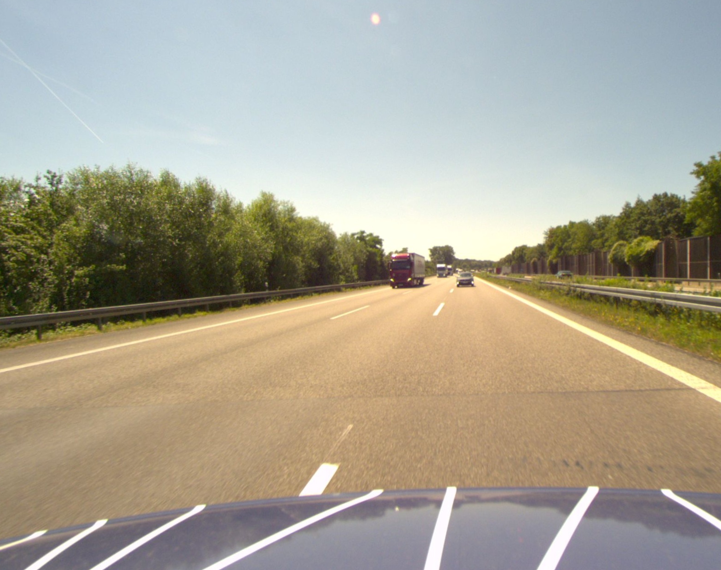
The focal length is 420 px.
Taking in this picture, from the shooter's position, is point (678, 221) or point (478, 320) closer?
point (478, 320)

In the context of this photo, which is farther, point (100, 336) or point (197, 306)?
point (197, 306)

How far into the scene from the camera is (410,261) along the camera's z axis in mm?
48392

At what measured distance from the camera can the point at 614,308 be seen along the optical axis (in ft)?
42.8

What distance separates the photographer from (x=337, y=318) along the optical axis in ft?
55.7

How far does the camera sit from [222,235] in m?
26.9

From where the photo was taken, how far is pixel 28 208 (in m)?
21.8

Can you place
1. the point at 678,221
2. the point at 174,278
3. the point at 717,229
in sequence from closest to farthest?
the point at 174,278 → the point at 717,229 → the point at 678,221

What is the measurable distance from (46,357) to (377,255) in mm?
55407

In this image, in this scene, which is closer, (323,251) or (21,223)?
(21,223)

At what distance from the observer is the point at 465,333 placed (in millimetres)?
10835

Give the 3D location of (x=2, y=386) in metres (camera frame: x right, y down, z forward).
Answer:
(-5.87, 1.72, 8.71)

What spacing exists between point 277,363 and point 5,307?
41.7 feet

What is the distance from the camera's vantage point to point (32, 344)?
46.4ft

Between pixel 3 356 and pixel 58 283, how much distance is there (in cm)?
760

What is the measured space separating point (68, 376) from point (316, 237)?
3612 cm

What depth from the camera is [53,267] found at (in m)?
19.6

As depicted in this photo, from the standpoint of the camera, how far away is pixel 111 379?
8.47m

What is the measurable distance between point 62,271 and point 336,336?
13.1 m

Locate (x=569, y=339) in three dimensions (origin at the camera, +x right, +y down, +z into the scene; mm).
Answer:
(4785, 1266, 8794)

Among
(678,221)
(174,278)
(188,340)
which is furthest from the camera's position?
(678,221)

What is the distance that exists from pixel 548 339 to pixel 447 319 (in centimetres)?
542

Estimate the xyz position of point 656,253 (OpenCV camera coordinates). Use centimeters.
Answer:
(3971, -420, 4901)
